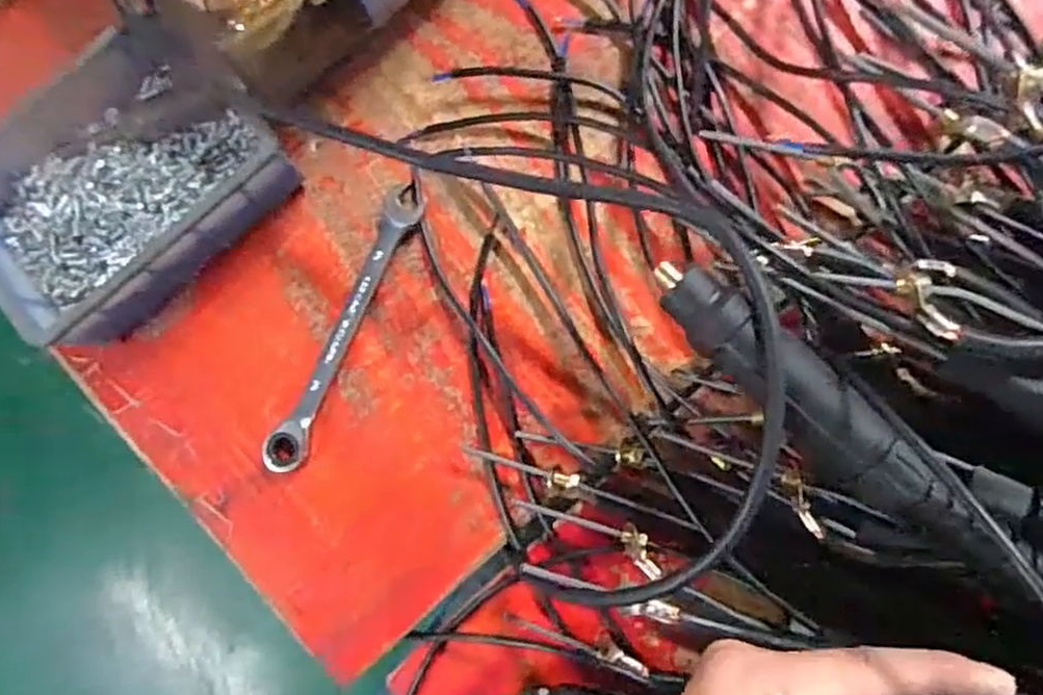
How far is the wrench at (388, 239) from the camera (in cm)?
35.7
